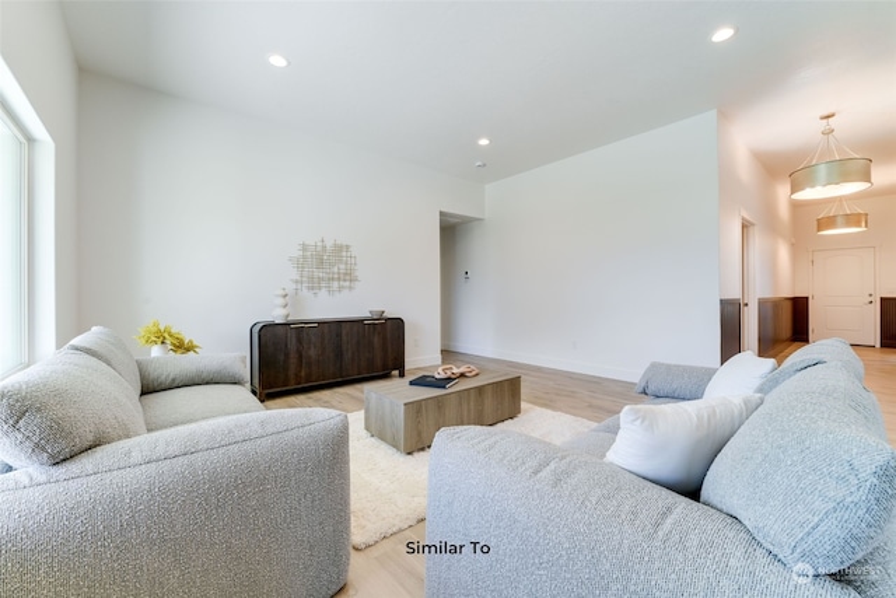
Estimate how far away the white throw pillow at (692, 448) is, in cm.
87.8
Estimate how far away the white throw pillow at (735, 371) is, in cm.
145.9
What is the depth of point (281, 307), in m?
3.791
